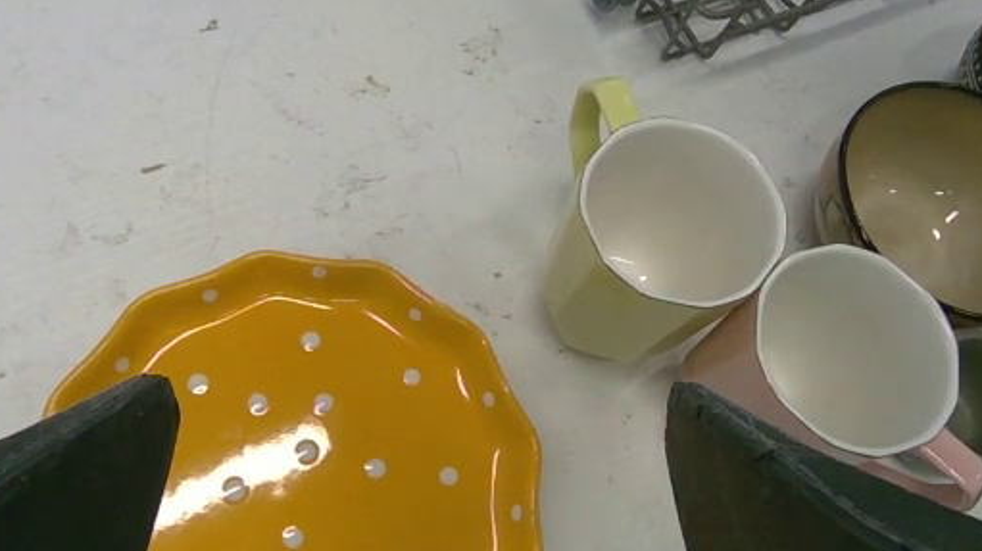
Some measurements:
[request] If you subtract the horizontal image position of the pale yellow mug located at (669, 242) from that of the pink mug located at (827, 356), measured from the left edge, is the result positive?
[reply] yes
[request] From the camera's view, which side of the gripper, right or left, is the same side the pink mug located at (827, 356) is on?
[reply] right
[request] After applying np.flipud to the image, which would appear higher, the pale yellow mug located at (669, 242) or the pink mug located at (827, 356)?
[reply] the pink mug
